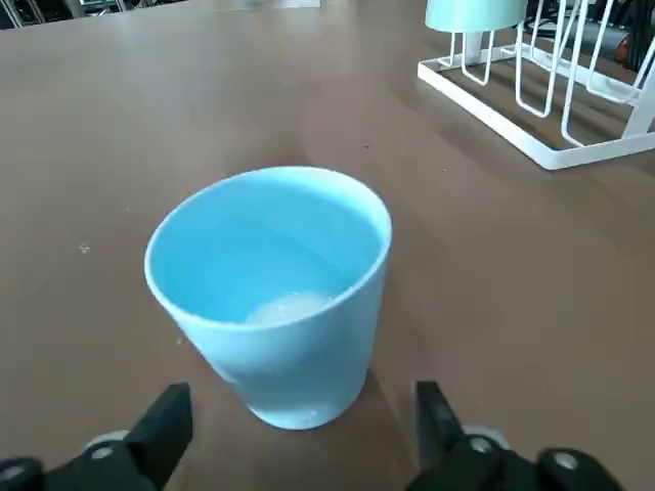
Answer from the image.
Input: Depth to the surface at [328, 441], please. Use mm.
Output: 156
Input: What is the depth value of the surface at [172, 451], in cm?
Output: 12.3
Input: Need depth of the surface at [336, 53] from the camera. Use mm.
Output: 535
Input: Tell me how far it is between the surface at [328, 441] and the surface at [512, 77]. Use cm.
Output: 41.2
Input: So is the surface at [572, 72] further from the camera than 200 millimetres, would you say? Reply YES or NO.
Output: YES
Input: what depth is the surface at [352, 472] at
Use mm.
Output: 147
